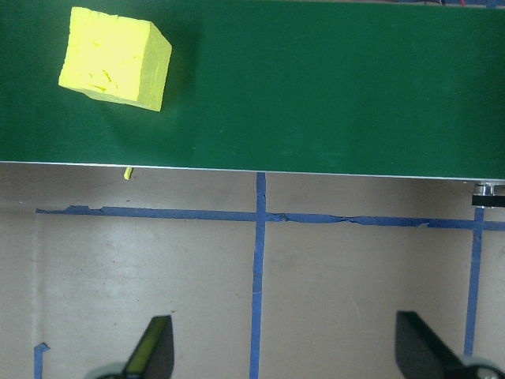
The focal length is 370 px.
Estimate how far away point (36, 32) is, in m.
0.328
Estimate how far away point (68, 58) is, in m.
0.271
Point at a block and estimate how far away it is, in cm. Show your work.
Position in the image: (116, 58)
Edges: (66, 49), (167, 68)
Size in pixels = sqrt((167 - 66)^2 + (68 - 49)^2) = 103 px
True size ≈ 7.8 cm
Depth = focal length * true size / size in pixels = 370 * 7.8 / 103 = 28.0 cm
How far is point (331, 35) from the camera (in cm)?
32.2
